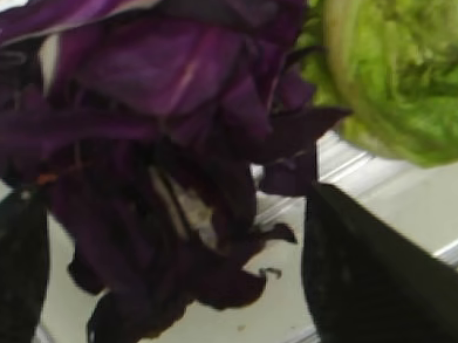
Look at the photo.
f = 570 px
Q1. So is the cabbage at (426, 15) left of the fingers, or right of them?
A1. right

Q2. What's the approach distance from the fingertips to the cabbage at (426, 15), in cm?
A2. 6.6 centimeters

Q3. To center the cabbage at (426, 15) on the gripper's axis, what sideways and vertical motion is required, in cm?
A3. right by 7.6 centimeters and up by 2.9 centimeters

